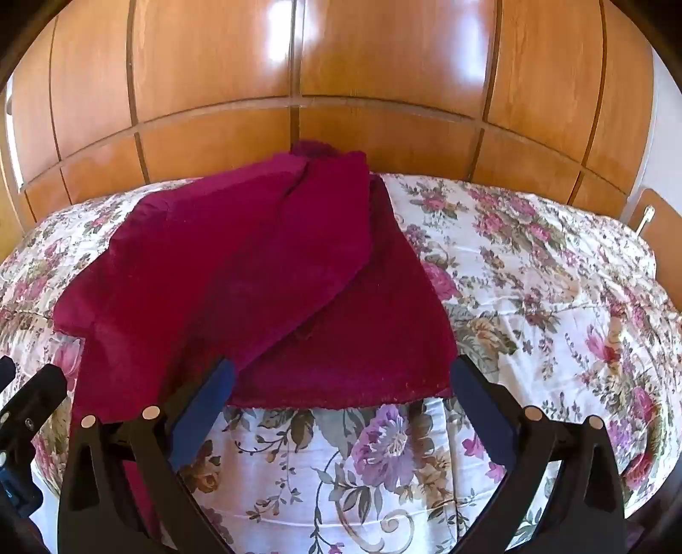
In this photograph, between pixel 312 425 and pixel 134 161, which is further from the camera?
pixel 134 161

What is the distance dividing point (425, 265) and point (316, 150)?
0.31 m

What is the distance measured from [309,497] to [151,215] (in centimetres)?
35.2

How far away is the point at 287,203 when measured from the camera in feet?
0.87

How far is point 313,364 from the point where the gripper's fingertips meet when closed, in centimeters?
3.7

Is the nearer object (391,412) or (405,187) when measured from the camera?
(391,412)

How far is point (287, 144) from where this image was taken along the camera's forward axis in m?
0.44

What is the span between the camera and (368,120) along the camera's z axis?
411mm

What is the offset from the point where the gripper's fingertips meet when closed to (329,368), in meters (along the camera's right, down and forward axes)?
(-0.007, 0.013, 0.030)

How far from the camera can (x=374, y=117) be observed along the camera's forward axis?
40.6 cm

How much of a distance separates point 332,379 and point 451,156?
0.50m

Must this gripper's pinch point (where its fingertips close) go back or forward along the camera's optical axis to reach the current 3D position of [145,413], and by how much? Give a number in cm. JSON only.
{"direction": "back", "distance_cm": 6.8}

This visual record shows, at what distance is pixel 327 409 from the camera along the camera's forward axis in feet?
0.49

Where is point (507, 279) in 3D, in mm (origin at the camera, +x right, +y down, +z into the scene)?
(196, -12, 263)

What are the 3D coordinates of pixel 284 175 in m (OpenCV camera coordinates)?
(-0.070, -0.147, 0.314)

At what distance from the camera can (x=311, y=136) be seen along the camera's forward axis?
430 millimetres

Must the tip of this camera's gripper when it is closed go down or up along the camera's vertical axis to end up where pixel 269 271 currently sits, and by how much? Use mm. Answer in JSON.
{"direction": "up", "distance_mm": 51}

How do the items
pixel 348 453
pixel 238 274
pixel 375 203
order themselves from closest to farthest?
pixel 348 453
pixel 238 274
pixel 375 203

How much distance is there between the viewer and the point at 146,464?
4.2cm

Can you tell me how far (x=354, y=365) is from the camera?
0.16m

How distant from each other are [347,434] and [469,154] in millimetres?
548

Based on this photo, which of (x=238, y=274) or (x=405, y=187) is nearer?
(x=238, y=274)

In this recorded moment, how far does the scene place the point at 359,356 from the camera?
0.17 meters

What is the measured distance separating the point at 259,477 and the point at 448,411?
0.13 m

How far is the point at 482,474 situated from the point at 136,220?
445 mm

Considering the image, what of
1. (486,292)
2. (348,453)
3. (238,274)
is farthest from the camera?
(486,292)

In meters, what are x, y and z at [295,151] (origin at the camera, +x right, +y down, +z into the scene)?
(-0.082, -0.253, 0.435)
